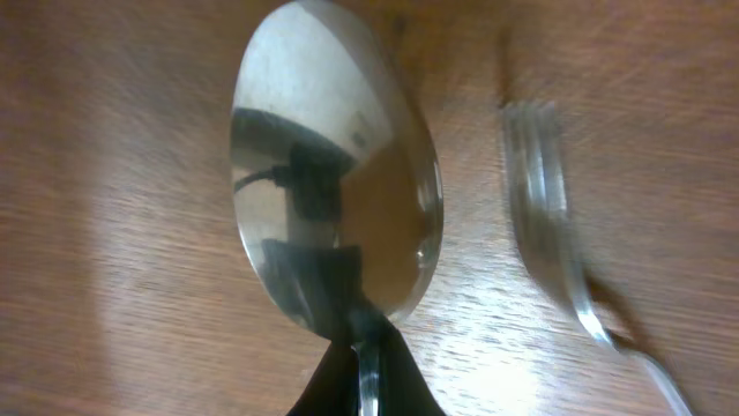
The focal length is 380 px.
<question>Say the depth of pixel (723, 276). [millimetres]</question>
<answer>Around 100 mm.</answer>
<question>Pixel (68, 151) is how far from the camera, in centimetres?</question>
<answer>Around 10.5 cm.</answer>
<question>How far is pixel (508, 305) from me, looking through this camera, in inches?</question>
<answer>Around 4.3 in.</answer>
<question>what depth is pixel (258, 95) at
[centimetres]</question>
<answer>Around 8.9 cm.</answer>
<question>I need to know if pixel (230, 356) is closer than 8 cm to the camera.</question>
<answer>No.</answer>
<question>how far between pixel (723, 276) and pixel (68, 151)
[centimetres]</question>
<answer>Around 18.4 cm.</answer>
